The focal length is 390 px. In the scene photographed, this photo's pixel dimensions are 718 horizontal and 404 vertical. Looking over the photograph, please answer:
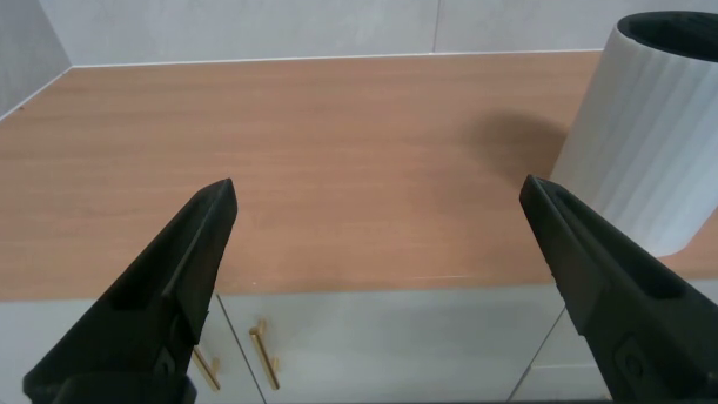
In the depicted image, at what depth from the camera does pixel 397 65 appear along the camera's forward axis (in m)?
0.814

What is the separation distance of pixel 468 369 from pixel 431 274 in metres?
0.274

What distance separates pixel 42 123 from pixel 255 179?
0.422m

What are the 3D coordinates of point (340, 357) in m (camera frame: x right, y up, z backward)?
(-0.025, -0.210, -0.513)

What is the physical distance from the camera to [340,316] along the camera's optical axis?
0.431 metres

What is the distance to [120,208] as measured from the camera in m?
0.466

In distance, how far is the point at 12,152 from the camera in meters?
0.564

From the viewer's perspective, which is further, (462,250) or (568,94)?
(568,94)

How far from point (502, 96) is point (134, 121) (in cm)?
63.9

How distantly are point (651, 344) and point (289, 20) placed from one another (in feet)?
2.742

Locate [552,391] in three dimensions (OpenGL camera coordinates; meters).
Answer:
(0.340, -0.332, -0.663)

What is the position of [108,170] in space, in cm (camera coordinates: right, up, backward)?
(-34.9, 4.3, -52.5)

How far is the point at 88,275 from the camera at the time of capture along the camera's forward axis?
38.9 centimetres

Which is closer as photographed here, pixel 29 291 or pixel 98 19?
pixel 29 291

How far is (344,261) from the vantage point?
1.317 ft

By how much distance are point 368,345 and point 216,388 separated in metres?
0.220

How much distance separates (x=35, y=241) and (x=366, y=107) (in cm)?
49.6

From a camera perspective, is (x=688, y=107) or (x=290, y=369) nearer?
(x=688, y=107)

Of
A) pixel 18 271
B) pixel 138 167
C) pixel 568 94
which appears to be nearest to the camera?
pixel 18 271

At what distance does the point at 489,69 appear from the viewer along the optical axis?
0.796m

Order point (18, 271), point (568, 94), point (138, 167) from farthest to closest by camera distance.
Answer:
point (568, 94) → point (138, 167) → point (18, 271)

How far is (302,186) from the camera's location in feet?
1.628

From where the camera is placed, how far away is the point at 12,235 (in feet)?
1.419
